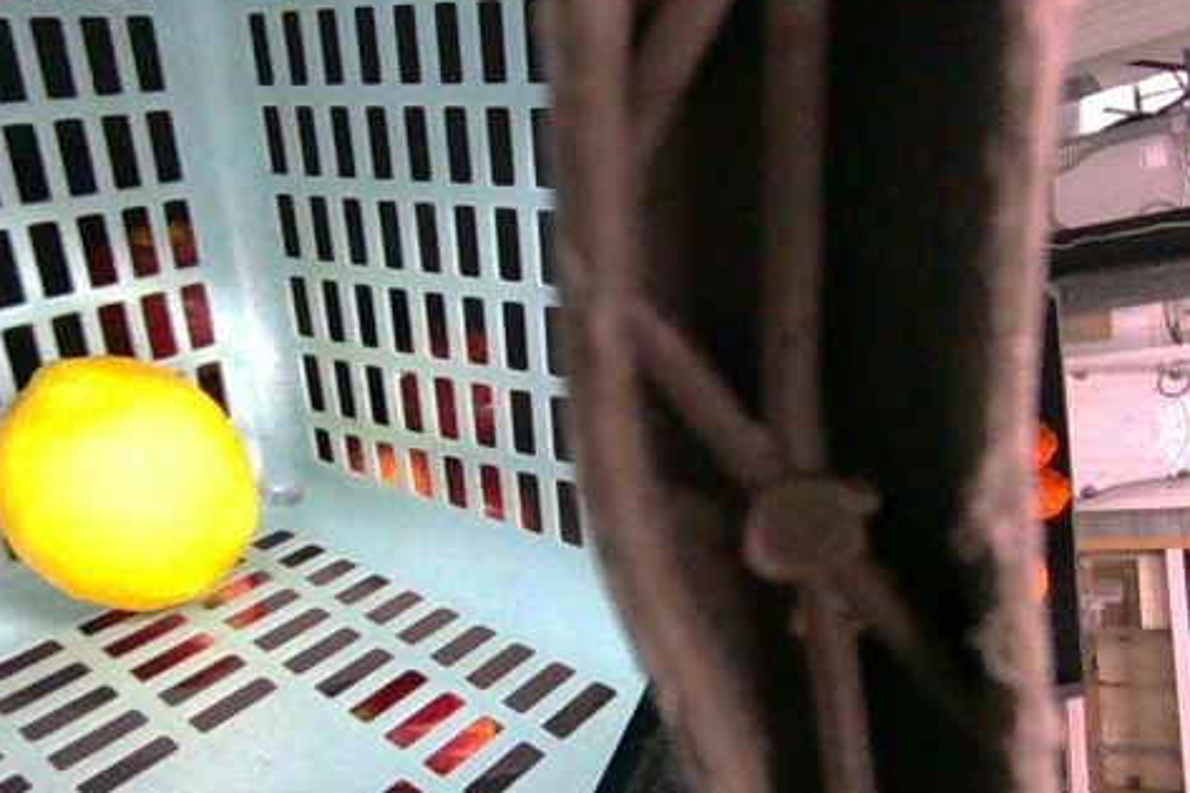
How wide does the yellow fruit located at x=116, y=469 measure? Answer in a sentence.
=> That'd be about 0.073 m.
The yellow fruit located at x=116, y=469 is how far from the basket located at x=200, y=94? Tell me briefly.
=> About 0.119 m, straight-line.
